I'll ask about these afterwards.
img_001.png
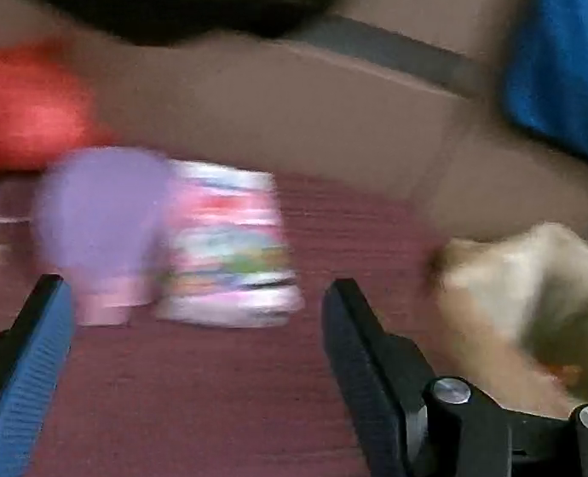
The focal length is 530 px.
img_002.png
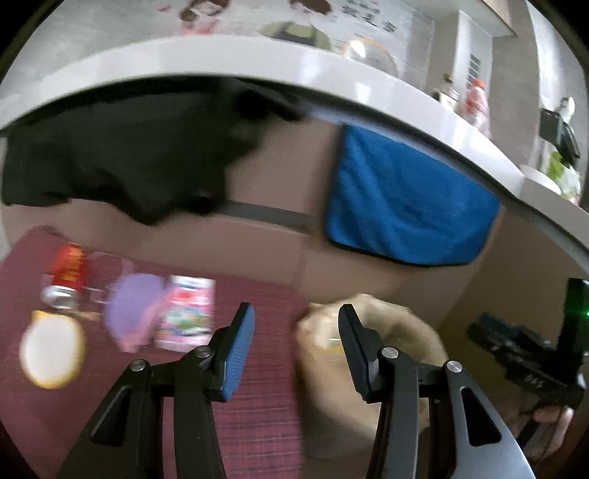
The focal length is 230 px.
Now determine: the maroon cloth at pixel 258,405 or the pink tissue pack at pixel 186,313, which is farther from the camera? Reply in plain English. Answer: The pink tissue pack is more distant.
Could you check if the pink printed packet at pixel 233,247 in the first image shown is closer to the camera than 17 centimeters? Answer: no
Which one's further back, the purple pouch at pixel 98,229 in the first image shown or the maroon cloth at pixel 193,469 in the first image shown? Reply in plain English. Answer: The purple pouch.
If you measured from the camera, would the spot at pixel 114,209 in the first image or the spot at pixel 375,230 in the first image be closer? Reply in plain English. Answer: The spot at pixel 114,209 in the first image is closer to the camera.
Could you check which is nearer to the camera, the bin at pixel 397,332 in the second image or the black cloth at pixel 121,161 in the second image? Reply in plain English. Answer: The black cloth is nearer the lens.
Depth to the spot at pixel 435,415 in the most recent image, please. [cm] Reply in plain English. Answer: 5.2 centimeters.
